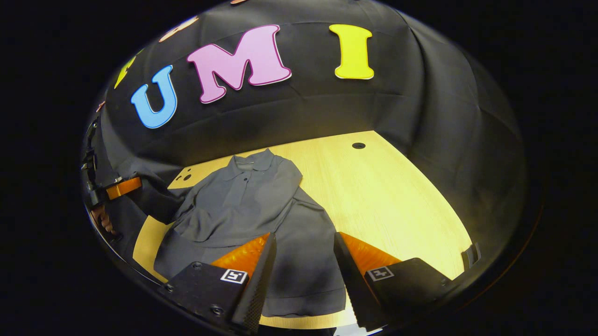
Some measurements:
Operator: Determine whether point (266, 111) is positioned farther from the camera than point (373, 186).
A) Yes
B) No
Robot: A) Yes
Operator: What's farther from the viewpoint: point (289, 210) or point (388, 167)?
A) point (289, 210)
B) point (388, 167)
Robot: B) point (388, 167)
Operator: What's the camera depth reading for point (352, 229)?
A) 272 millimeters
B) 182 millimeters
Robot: A) 272 millimeters
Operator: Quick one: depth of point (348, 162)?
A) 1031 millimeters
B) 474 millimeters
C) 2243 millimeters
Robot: B) 474 millimeters
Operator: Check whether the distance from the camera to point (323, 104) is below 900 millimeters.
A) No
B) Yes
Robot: B) Yes
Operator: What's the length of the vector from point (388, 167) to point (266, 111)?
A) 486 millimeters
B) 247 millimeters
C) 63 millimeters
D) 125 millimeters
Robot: A) 486 millimeters
